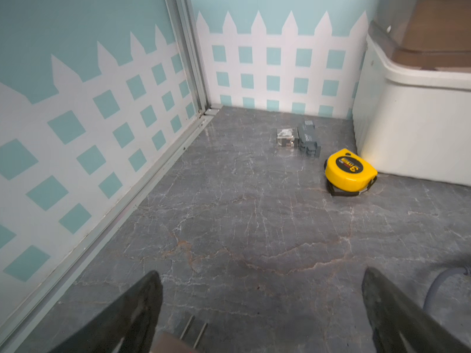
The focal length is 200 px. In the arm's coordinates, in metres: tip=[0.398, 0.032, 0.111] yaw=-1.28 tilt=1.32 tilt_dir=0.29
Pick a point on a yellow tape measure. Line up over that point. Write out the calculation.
Yellow tape measure: at (350, 173)
Spot straight below the gripper: (261, 335)
Error right in the picture ≈ 0.112 m
Error up in the picture ≈ 0.145 m
Picture right, in the arm's axes = (cos(yaw), sin(yaw)) = (cos(-1.28), sin(-1.28)) = (0.287, -0.958)
Picture up, in the arm's axes = (-sin(yaw), cos(yaw)) = (0.958, 0.287)
Move = error right × picture right + error up × picture up = 0.112 × (0.287, -0.958) + 0.145 × (0.958, 0.287) = (0.171, -0.066) m
Goal = tip + move = (0.398, 0.032) + (0.171, -0.066) = (0.569, -0.034) m
Length of the move = √(0.171² + (-0.066)²) = 0.183 m
Lined up to begin with (within 0.02 m)? 0.183 ≥ 0.02, so no
